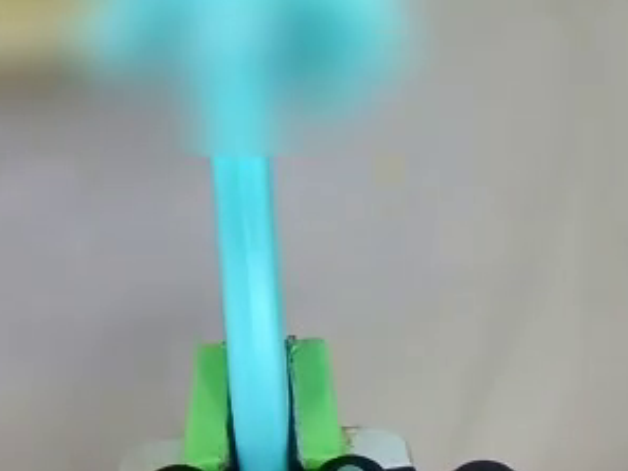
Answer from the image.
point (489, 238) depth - 59.0 cm
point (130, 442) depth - 53.2 cm
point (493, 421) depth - 59.4 cm
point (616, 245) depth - 61.7 cm
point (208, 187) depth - 54.2 cm
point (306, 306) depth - 55.8 cm
